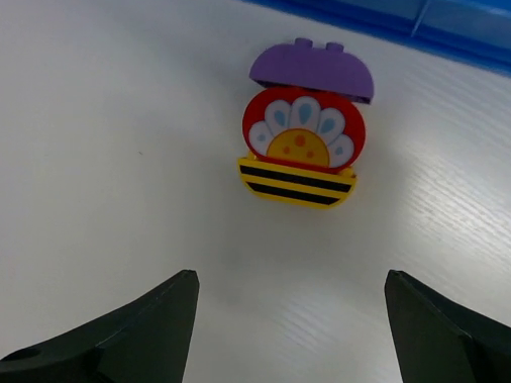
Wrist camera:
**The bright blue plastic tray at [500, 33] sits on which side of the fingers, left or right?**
right

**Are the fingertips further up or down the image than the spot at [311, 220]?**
down

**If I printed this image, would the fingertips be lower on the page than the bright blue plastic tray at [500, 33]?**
yes

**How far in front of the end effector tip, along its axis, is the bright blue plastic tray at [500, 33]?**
8.7 centimetres

